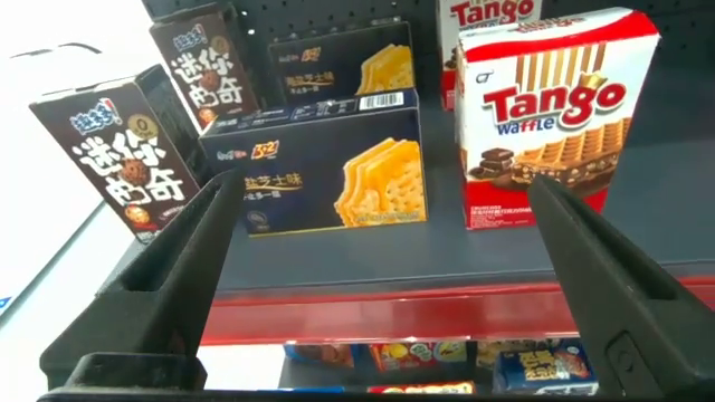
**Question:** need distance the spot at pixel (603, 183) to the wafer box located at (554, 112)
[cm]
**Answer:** 7.4 cm

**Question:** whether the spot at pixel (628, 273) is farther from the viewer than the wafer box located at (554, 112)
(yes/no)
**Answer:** No

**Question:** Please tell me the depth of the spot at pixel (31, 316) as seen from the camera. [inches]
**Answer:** 51.5 in

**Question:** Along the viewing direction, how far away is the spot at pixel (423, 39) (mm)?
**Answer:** 428 mm

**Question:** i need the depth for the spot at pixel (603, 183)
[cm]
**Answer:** 25.3 cm

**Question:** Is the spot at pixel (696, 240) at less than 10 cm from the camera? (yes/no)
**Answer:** No

